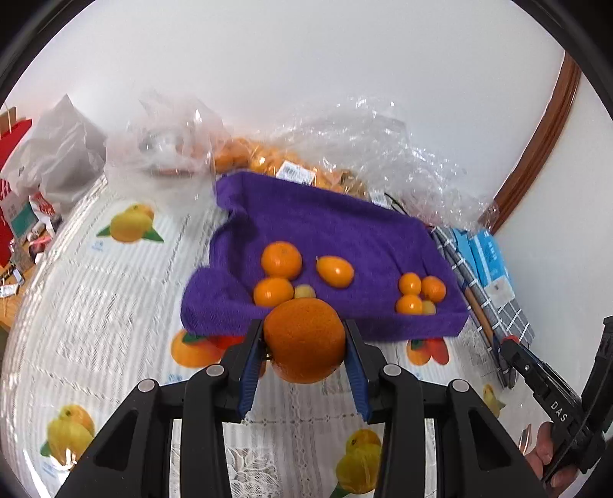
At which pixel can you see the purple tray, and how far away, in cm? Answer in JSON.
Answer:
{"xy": [326, 226], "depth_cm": 33.5}

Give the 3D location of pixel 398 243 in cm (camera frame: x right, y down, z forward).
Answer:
(16.0, -3.7, 37.3)

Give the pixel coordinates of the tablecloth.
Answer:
[96, 307]

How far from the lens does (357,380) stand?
0.081 meters

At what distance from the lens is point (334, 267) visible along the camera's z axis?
250 mm

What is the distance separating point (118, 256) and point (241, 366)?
212 millimetres

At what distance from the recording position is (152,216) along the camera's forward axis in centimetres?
23.9

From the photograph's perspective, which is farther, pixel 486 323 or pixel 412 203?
pixel 412 203

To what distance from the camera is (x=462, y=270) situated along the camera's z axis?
1.113ft

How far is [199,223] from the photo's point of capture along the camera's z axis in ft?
0.858

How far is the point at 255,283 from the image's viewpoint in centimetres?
22.5

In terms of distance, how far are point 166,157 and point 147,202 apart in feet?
0.242

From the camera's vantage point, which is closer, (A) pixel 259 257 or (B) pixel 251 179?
(A) pixel 259 257

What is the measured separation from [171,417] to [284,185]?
0.306 m

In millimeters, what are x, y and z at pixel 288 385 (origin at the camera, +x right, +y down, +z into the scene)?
(-12, 102, 181)

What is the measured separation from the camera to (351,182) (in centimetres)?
40.3

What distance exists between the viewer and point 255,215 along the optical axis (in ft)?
0.970

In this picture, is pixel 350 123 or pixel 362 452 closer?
pixel 362 452

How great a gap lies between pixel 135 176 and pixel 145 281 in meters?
0.194
